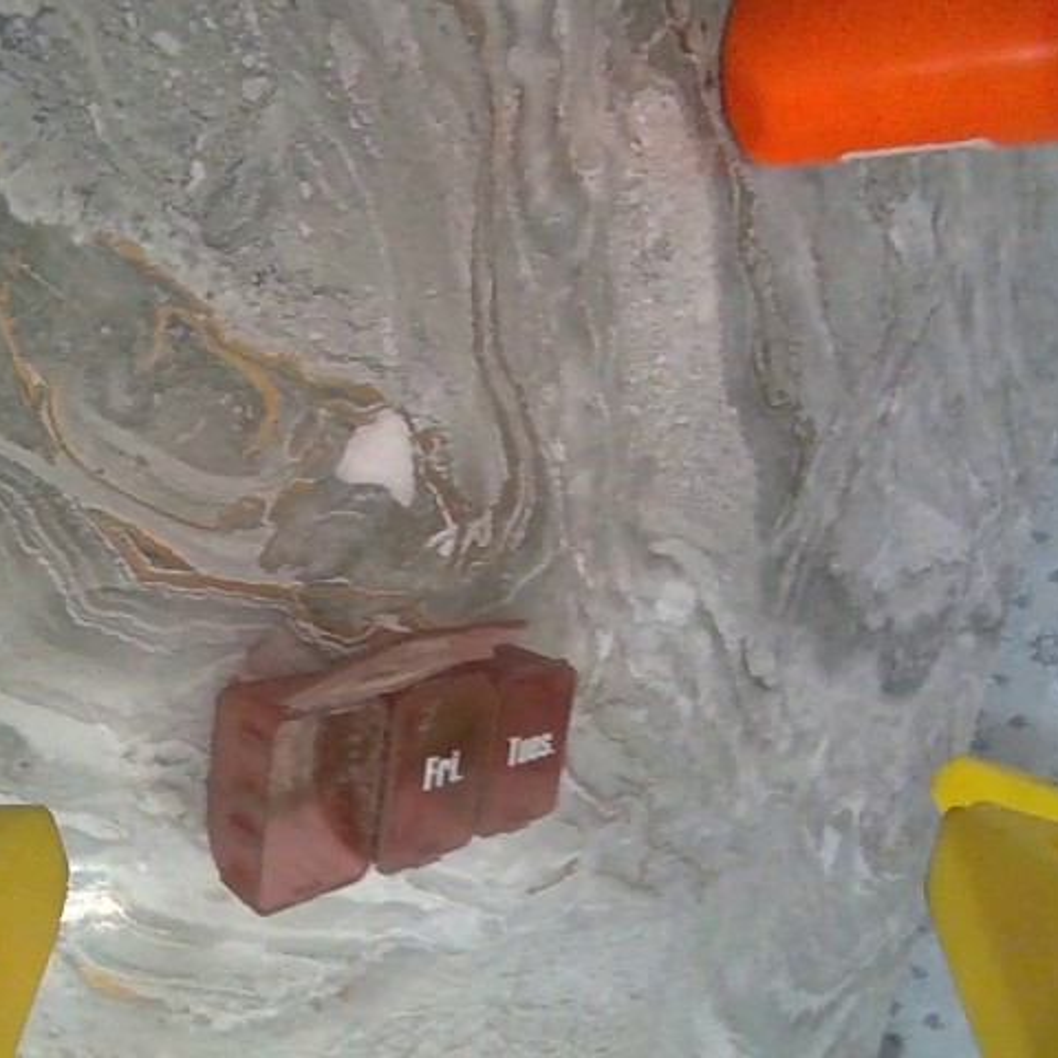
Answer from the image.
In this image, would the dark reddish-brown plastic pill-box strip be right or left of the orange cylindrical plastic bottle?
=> left
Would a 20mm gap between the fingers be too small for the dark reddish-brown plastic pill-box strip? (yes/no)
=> yes
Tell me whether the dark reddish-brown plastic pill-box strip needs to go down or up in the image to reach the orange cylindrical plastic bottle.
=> up
